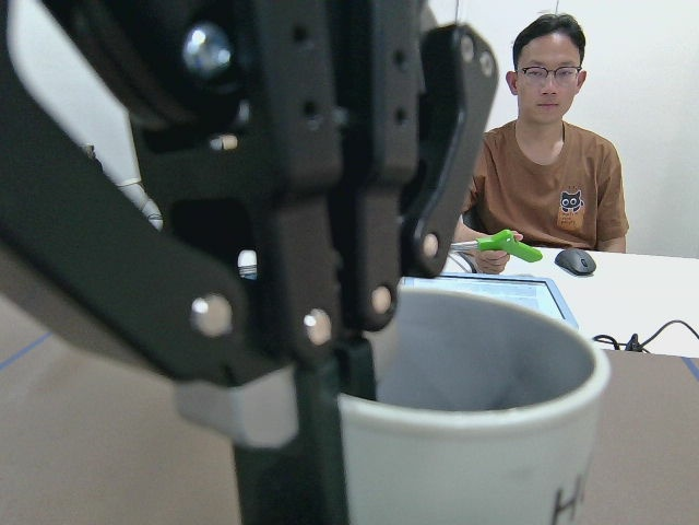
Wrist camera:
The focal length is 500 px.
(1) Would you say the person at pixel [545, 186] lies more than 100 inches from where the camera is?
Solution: no
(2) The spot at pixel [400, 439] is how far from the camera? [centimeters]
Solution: 10.7 centimeters
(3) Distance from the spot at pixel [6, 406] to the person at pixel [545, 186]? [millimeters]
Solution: 1329 millimeters
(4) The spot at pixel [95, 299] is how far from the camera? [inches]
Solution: 2.8 inches
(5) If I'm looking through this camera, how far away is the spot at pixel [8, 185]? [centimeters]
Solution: 6.4 centimeters
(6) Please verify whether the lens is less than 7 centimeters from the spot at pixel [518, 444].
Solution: no
